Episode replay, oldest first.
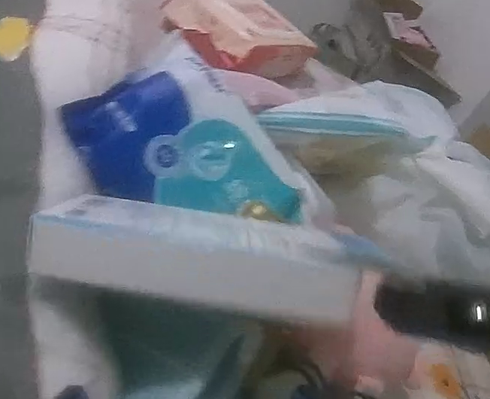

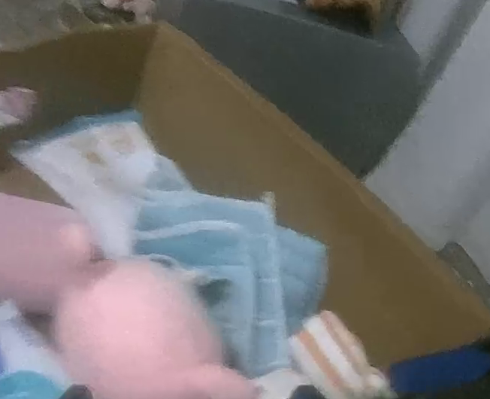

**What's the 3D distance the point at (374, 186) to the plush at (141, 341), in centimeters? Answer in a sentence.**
A straight line from the point at (374, 186) to the plush at (141, 341) would be 122.8 cm long.

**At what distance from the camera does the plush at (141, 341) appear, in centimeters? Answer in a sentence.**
The depth at the plush at (141, 341) is 25.0 cm.

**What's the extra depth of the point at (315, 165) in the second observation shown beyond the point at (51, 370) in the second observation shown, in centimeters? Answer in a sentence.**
Behind the point at (51, 370) in the second observation shown, at a greater camera distance, sits the point at (315, 165) in the second observation shown, by 11.6 cm.

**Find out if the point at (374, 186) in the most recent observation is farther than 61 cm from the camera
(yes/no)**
Yes

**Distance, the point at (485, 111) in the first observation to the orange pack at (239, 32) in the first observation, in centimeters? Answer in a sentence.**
The distance from the point at (485, 111) in the first observation to the orange pack at (239, 32) in the first observation is 159.6 cm.

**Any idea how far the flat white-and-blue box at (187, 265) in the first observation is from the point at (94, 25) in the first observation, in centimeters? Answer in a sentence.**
The direct distance between the flat white-and-blue box at (187, 265) in the first observation and the point at (94, 25) in the first observation works out to 25.8 cm.

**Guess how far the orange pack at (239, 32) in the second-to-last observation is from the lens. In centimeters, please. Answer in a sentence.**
The orange pack at (239, 32) in the second-to-last observation is at a depth of 56.4 cm.

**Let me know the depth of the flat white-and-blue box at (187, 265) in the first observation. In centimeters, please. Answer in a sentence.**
Looking through the camera, the flat white-and-blue box at (187, 265) in the first observation is about 16.8 cm away.

